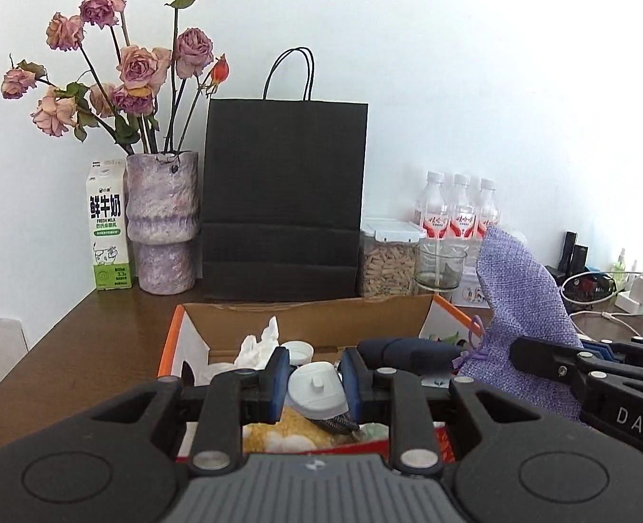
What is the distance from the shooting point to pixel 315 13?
54.8 cm

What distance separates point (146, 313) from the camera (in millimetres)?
501

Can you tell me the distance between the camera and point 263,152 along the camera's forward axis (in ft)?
1.724

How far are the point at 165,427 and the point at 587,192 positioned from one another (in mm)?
983

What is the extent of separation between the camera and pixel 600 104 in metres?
0.639

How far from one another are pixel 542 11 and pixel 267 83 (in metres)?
0.686

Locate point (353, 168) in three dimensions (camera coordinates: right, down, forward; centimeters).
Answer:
(4.9, -14.3, 53.1)

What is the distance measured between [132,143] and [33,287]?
479 mm

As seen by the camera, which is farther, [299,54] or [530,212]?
[530,212]

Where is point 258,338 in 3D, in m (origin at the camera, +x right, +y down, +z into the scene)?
(-0.076, 0.093, 0.418)

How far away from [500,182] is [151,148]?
67.8 centimetres

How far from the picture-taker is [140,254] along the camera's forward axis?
0.559 m

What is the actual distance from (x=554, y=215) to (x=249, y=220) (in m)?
0.697

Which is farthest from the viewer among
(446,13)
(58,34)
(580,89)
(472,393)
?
(580,89)

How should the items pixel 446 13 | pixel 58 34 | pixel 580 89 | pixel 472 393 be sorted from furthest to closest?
pixel 580 89
pixel 446 13
pixel 58 34
pixel 472 393

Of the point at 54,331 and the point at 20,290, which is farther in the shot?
the point at 20,290

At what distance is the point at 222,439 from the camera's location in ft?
0.208

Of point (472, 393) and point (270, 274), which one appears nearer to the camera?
point (472, 393)

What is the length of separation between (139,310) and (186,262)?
0.120 metres

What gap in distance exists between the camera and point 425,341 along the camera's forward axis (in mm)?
332

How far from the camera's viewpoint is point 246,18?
0.539m

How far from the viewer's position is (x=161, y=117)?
21.55 inches

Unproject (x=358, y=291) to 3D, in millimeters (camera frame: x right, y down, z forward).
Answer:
(64, 53, 622)
